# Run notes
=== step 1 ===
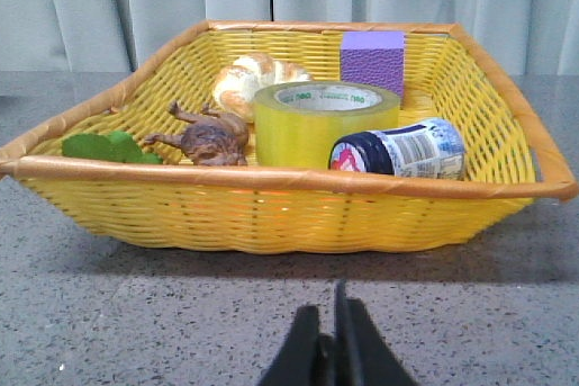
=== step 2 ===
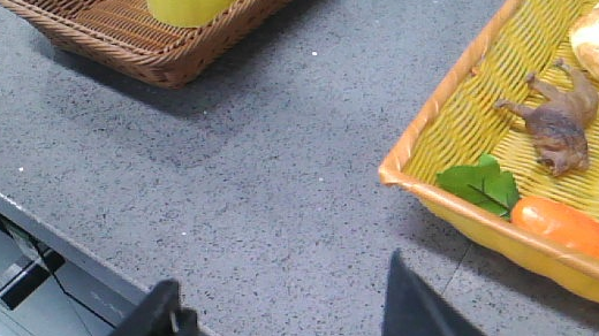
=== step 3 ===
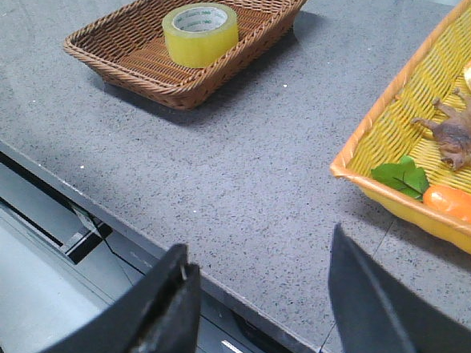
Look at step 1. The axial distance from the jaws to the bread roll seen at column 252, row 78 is 0.41 m.
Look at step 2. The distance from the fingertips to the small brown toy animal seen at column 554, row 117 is 0.37 m.
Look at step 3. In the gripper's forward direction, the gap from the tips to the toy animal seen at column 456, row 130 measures 0.30 m.
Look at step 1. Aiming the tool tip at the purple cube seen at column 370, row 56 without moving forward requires 0.04 m to the right and 0.01 m up.
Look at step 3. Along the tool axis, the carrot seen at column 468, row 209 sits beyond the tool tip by 0.21 m.
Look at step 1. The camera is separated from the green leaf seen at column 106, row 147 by 0.30 m.
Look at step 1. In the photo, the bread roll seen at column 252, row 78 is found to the left of the gripper.
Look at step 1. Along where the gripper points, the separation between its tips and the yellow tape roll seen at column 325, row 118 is 0.27 m.
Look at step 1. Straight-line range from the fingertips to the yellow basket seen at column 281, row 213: 0.16 m.
